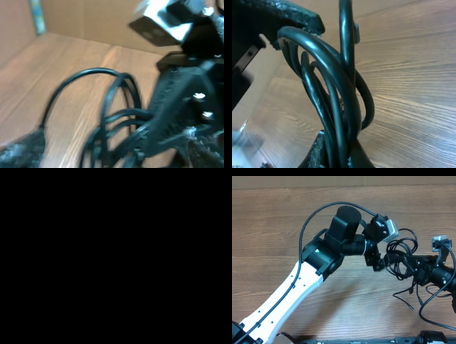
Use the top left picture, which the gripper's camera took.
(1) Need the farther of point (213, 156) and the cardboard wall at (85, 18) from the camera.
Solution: The cardboard wall at (85, 18)
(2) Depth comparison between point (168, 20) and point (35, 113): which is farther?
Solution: Point (35, 113)
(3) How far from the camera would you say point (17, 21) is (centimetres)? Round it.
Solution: 66 centimetres
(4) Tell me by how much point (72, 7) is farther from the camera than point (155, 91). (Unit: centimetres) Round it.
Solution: 58 centimetres
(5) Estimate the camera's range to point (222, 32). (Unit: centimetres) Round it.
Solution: 11 centimetres
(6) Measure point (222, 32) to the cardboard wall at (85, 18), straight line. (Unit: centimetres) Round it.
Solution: 73 centimetres
